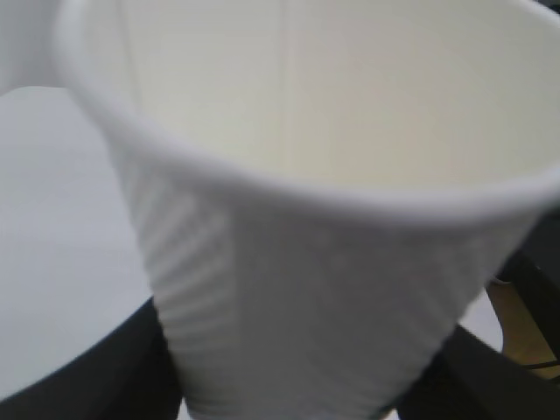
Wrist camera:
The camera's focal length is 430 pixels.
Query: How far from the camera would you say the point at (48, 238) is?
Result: 36.2 centimeters.
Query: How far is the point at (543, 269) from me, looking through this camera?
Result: 29.4 centimeters.
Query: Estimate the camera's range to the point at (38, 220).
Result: 38.0 centimeters.
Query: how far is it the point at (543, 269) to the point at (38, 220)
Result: 40.0 centimeters.
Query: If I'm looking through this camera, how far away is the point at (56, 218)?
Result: 38.2 centimeters.
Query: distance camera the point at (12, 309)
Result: 30.0 centimeters.
